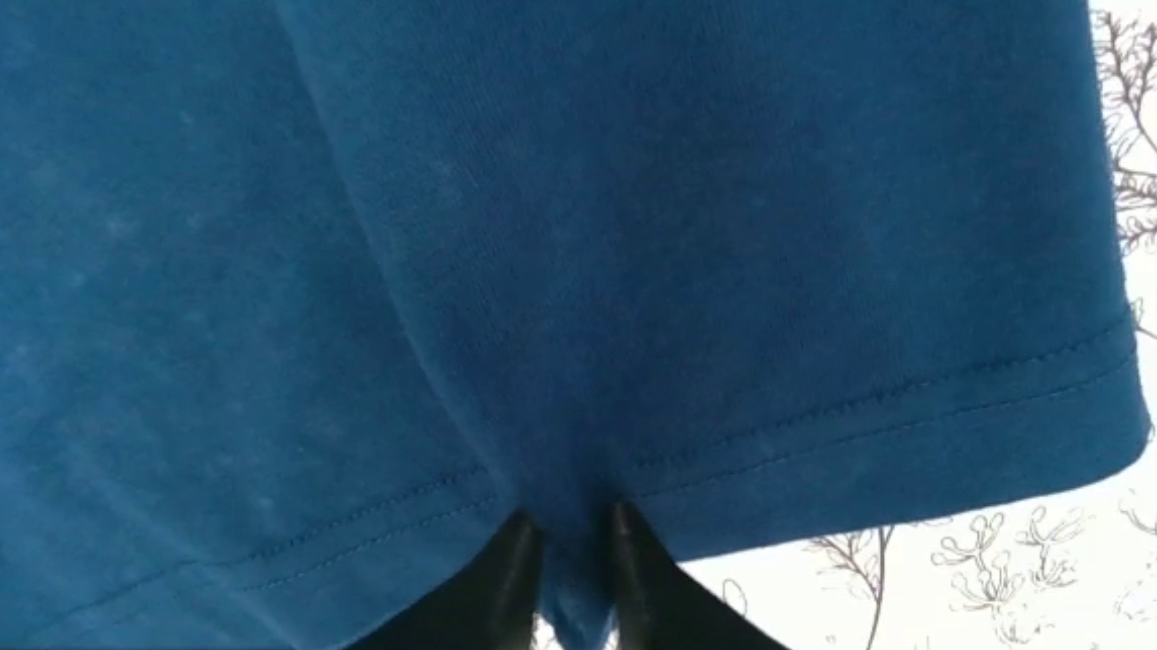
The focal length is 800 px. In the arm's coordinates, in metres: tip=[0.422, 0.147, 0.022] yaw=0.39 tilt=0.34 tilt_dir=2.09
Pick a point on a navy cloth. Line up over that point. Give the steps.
Navy cloth: at (362, 239)
Spot straight below the gripper: (572, 512)
Offset right in the image ≈ -0.033 m
Offset up in the image ≈ 0.052 m
Image right, in the arm's axes = (cos(yaw), sin(yaw)) = (cos(0.39), sin(0.39)) = (0.925, 0.380)
Image up, in the arm's axes = (-sin(yaw), cos(yaw)) = (-0.380, 0.925)
Move = offset right × image right + offset up × image up = -0.033 × (0.925, 0.380) + 0.052 × (-0.380, 0.925) = (-0.050, 0.036) m
Goal = tip + move = (0.422, 0.147) + (-0.050, 0.036) = (0.372, 0.183) m
Length of the move = √((-0.050)² + 0.036²) = 0.062 m
Lined up before the move (within 0.02 m)? 0.062 ≥ 0.02, so no
